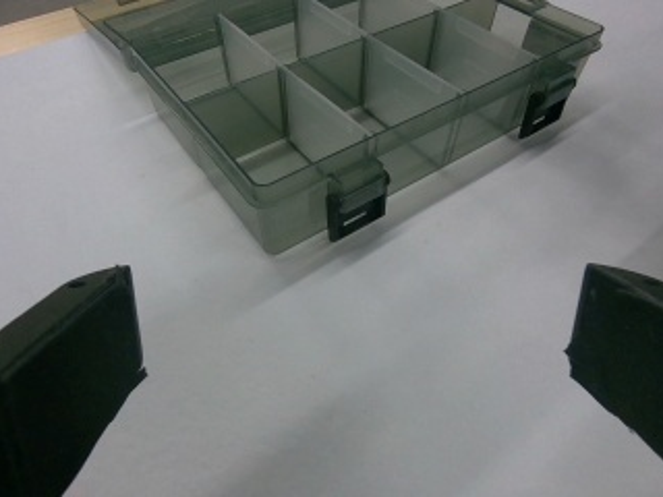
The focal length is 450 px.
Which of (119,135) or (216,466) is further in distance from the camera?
(119,135)

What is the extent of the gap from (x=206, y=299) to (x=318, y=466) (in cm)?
7.5

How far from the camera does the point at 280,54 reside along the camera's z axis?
0.893 feet

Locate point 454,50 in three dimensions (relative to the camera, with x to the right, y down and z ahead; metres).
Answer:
(0.064, -0.104, 0.236)

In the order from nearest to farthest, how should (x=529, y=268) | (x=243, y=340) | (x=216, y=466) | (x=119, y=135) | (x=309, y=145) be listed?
(x=216, y=466) < (x=243, y=340) < (x=529, y=268) < (x=309, y=145) < (x=119, y=135)

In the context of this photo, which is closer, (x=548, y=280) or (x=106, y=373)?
(x=106, y=373)

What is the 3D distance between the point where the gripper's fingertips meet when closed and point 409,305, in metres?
0.066

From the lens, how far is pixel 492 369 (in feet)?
0.518

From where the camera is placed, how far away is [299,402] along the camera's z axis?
14.9cm

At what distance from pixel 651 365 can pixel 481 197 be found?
0.476 feet

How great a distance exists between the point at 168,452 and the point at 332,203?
0.329 ft

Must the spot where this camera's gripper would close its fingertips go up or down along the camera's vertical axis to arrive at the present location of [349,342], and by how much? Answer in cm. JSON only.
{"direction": "down", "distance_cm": 2.7}

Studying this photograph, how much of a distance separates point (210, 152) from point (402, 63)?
0.319ft

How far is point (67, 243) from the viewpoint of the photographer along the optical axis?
190 mm

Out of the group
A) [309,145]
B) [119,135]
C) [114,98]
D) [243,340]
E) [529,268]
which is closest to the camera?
[243,340]

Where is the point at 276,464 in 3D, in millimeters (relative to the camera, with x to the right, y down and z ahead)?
(-17, 66, 137)

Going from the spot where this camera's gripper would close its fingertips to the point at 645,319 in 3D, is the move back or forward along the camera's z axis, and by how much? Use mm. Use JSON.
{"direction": "back", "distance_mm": 41}

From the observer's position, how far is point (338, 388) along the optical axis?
6.00 inches

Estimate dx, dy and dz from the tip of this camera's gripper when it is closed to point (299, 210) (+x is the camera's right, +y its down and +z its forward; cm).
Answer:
(-1.8, -2.2, 5.4)

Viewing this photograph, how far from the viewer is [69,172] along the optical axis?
0.218m

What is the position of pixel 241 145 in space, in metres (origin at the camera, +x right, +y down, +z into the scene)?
(-0.044, -0.050, 0.218)

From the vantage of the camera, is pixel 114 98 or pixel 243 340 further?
pixel 114 98

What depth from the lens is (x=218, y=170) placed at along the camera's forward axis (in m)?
0.186

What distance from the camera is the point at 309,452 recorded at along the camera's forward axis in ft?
0.457

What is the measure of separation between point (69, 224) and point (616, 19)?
1.239 feet

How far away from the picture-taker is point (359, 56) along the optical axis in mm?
222

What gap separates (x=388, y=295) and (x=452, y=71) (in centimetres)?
13.8
